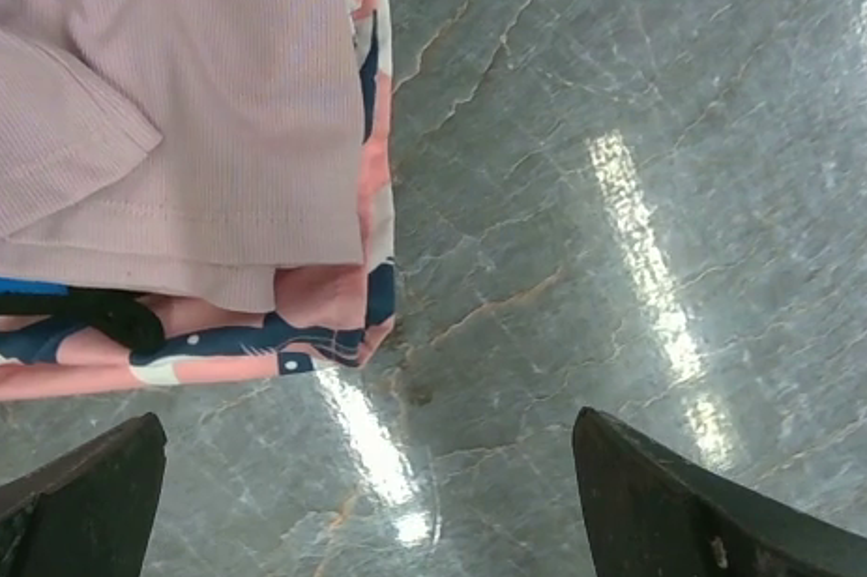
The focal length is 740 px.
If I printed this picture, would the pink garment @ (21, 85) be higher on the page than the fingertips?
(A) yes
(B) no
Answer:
(A) yes
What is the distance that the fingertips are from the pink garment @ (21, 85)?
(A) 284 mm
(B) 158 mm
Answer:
(B) 158 mm
